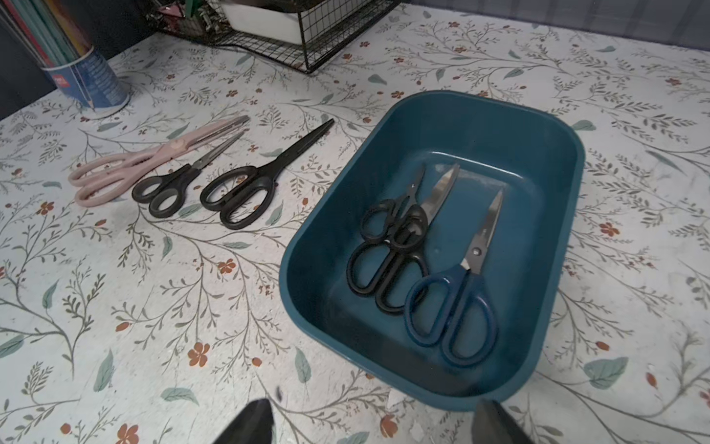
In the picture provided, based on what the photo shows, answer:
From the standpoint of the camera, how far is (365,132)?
40.2 centimetres

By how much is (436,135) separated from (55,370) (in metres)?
0.385

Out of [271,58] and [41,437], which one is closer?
[41,437]

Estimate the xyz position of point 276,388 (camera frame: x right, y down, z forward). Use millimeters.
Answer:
(-57, 115, 244)

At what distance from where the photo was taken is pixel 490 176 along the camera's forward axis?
0.327m

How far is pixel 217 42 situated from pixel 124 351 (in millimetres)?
495

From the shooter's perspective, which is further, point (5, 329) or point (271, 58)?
point (271, 58)

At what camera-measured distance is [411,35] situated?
52.7 cm

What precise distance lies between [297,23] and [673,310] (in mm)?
499

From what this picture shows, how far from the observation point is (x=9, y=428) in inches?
10.13

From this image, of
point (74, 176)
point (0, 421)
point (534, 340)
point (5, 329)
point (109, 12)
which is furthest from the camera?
point (109, 12)

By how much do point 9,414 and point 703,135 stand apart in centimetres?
66.6

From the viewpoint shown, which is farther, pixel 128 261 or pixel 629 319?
pixel 128 261

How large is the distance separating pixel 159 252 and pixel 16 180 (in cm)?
26.1

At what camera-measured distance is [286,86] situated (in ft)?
1.597

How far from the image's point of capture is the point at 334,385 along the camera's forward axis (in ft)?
0.781

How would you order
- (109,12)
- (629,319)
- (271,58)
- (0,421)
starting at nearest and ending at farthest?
(629,319), (0,421), (271,58), (109,12)

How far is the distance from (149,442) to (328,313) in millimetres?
146

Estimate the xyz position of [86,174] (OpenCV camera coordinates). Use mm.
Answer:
(-328, -54, 429)

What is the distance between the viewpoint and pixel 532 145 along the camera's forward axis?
11.47 inches

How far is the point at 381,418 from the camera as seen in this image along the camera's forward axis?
22.0 centimetres

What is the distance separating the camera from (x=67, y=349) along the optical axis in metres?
0.289

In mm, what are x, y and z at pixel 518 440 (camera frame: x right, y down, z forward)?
(36, 45, 70)
